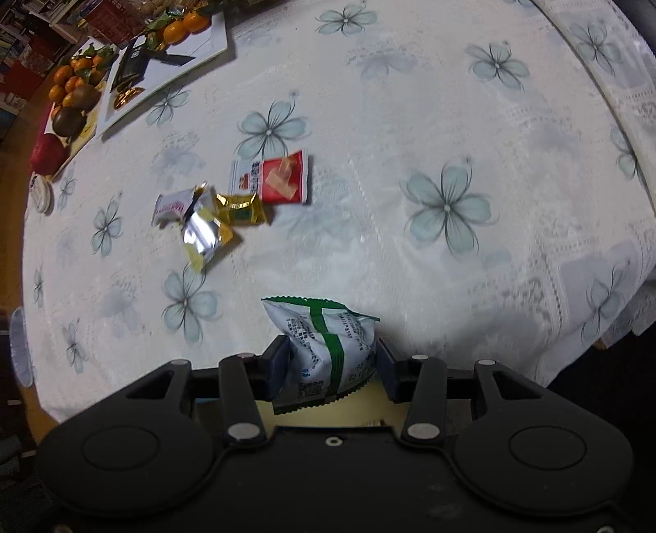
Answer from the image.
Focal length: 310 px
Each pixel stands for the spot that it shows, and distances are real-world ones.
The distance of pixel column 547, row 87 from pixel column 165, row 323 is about 47.0 cm.
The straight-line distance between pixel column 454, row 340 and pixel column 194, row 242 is 23.8 cm.
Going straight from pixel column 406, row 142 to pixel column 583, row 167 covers 17.7 cm.
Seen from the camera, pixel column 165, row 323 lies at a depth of 27.3 cm.
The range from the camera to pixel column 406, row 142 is 24.3 cm.
